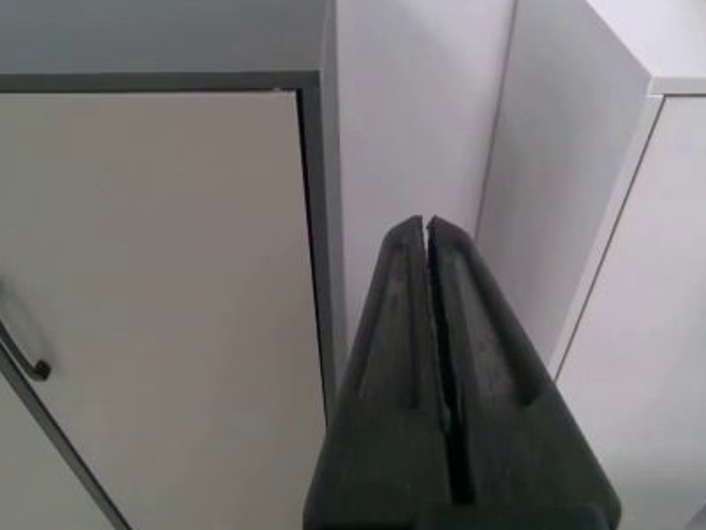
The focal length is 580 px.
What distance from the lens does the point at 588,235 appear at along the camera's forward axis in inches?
13.24

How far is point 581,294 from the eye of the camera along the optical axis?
0.361 meters

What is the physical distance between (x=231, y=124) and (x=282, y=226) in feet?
0.215

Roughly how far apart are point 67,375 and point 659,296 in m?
0.402

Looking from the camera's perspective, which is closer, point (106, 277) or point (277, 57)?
point (277, 57)

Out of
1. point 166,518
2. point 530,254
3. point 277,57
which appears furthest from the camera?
point 166,518

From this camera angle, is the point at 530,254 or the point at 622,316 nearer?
the point at 622,316

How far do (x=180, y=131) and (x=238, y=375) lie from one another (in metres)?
0.196

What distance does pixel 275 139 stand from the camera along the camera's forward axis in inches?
11.08

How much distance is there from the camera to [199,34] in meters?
0.304

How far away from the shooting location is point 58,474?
1.656ft

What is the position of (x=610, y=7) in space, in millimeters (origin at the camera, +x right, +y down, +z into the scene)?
(148, -148, 321)

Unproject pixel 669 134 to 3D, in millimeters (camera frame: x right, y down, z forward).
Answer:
(160, -66, 280)

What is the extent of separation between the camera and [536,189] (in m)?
0.430

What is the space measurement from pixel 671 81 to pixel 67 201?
30.7 centimetres

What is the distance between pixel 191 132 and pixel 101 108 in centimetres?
4.1

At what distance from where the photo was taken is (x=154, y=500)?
21.58 inches

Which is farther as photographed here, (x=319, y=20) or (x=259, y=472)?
(x=259, y=472)

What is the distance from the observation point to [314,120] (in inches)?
10.86

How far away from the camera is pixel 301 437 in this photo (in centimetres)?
47.2

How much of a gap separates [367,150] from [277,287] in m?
0.265

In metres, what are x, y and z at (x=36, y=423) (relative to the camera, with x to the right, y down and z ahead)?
(-0.240, 0.120, 0.449)

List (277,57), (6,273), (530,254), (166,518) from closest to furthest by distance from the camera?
(277,57)
(6,273)
(530,254)
(166,518)
